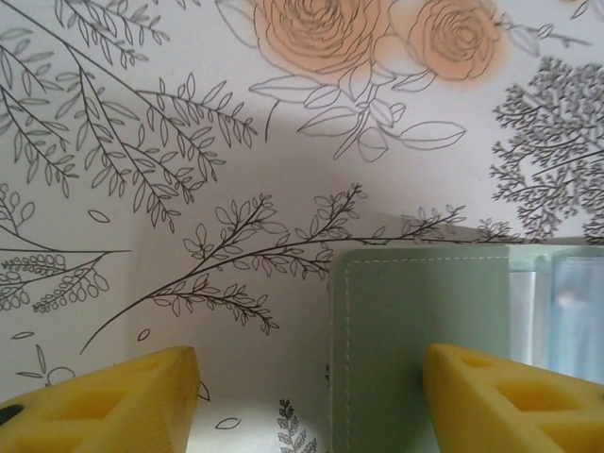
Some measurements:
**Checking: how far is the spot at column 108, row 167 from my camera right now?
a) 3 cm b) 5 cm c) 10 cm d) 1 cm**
c) 10 cm

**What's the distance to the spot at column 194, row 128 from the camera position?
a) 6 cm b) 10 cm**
b) 10 cm

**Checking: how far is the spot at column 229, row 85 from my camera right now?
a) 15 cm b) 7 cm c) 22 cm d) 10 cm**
d) 10 cm

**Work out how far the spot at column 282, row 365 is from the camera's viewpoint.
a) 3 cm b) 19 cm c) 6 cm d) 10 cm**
d) 10 cm

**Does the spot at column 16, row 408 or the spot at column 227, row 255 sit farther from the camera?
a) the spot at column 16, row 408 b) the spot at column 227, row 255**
b) the spot at column 227, row 255

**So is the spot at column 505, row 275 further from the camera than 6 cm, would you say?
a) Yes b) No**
a) Yes

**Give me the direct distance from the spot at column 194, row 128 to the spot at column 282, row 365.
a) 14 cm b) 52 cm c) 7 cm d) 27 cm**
c) 7 cm

